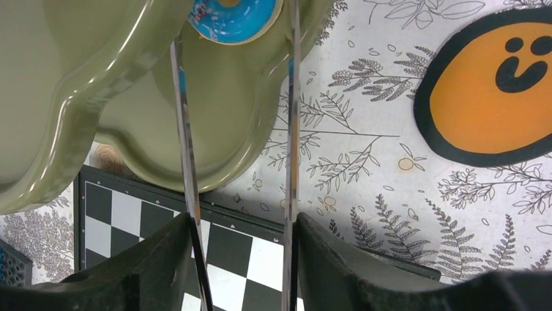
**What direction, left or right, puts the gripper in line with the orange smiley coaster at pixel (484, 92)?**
Right.

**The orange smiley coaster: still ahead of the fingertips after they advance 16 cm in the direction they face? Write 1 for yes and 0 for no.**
0

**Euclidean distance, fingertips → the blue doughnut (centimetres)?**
10 cm.

